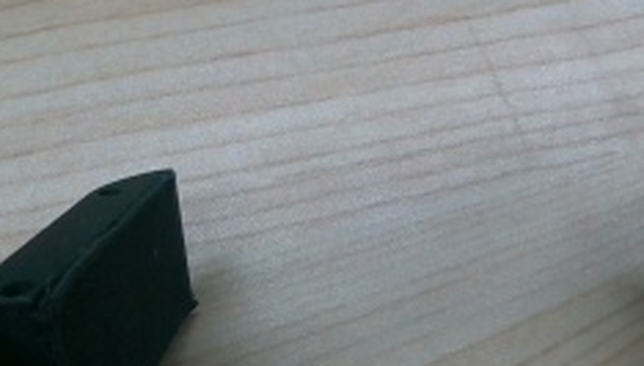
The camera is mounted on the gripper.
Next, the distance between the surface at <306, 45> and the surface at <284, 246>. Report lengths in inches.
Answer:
About 1.5 in
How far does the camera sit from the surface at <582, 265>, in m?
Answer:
About 0.090 m
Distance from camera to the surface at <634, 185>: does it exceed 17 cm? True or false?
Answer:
False
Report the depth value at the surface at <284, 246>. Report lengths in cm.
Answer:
About 9.5 cm
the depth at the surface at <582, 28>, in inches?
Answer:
About 4.3 in
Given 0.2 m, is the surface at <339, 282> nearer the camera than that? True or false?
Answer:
True
